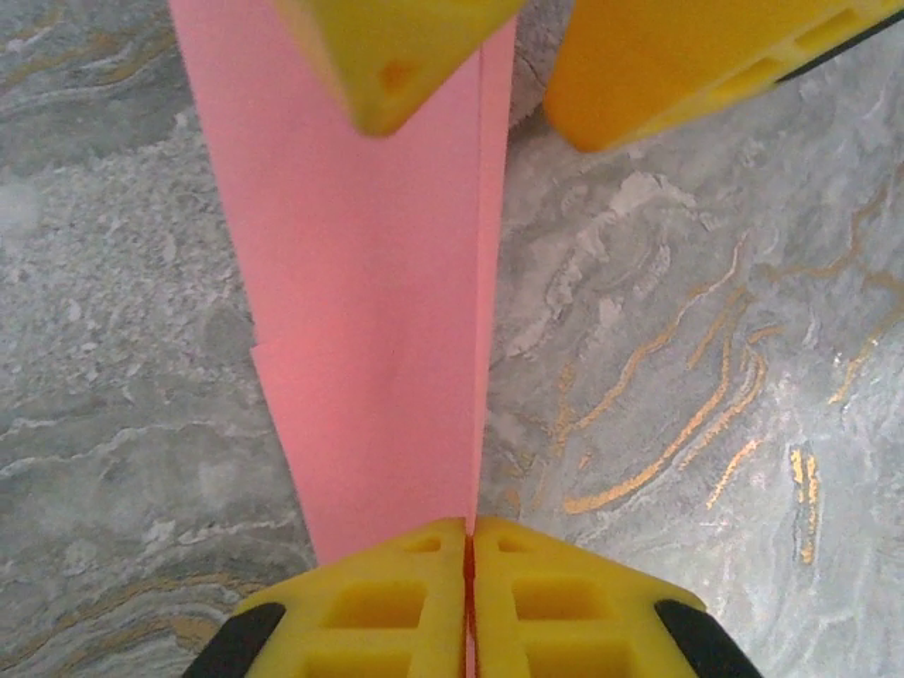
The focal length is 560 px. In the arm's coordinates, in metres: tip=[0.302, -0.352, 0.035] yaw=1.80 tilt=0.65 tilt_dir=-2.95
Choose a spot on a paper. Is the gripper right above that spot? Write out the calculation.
Paper: at (369, 312)
Spot straight below the gripper: (464, 534)
Offset right in the image ≈ -0.020 m
Offset up in the image ≈ 0.044 m
Image right, in the arm's axes = (cos(yaw), sin(yaw)) = (cos(1.80), sin(1.80)) = (-0.227, 0.974)
Image up, in the arm's axes = (-sin(yaw), cos(yaw)) = (-0.974, -0.227)
Move = offset right · image right + offset up · image up = -0.020 · (-0.227, 0.974) + 0.044 · (-0.974, -0.227) = (-0.038, -0.029) m
Goal = tip + move = (0.302, -0.352) + (-0.038, -0.029) = (0.264, -0.381) m
Distance to move = √((-0.038)² + (-0.029)²) = 0.048 m
Lined up (within 0.02 m)? 0.048 ≥ 0.02, so no
